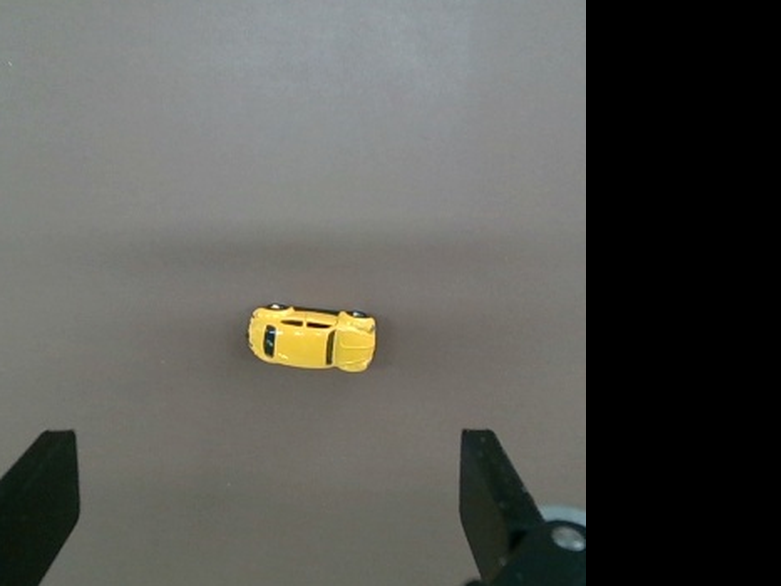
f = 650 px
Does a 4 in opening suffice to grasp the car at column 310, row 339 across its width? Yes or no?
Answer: Yes
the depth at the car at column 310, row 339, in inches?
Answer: 20.5 in
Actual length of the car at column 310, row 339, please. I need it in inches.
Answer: 4.2 in
